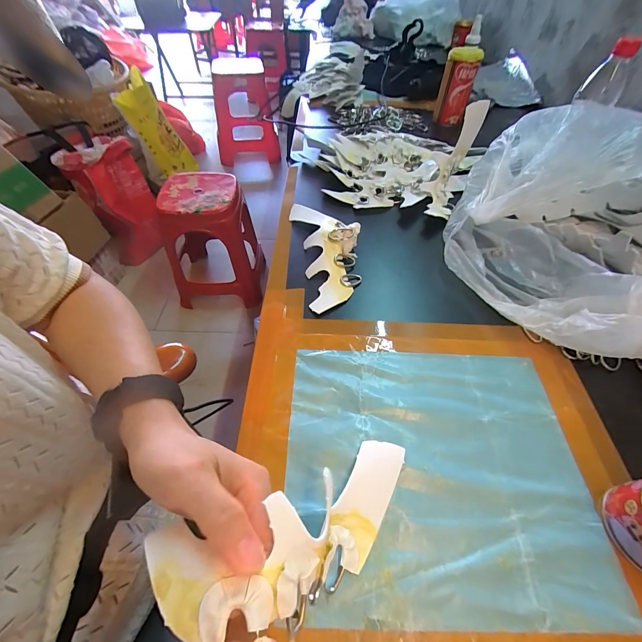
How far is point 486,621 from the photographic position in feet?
0.661

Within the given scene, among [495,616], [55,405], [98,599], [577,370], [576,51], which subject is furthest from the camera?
[576,51]

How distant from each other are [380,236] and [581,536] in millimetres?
378

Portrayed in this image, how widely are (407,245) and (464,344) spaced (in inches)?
6.93

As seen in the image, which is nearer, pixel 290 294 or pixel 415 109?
pixel 290 294

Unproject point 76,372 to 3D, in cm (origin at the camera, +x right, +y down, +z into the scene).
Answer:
(-20.2, 4.3, 25.9)

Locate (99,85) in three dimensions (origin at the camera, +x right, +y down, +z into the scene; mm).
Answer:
(-893, -948, 1274)

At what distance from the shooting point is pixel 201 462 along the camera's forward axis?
0.552 feet

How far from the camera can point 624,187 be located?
1.255 feet

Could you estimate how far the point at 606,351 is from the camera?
295mm

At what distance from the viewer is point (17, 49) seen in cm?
168.1

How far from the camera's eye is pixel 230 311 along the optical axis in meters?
1.269

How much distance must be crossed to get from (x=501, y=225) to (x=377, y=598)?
16.93 inches

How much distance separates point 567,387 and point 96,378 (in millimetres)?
438

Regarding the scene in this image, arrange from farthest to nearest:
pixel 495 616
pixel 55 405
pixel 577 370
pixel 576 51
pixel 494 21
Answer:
1. pixel 494 21
2. pixel 576 51
3. pixel 577 370
4. pixel 55 405
5. pixel 495 616

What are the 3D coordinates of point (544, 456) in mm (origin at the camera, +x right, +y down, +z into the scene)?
(194, 118, 267)

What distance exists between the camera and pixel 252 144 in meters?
1.828

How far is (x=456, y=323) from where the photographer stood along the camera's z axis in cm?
35.7

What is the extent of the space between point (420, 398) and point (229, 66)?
8.008 ft

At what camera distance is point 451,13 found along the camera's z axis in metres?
1.093

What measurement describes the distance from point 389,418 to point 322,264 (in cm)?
20.6

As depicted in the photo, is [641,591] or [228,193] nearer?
[641,591]

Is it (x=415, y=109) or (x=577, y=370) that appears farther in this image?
(x=415, y=109)
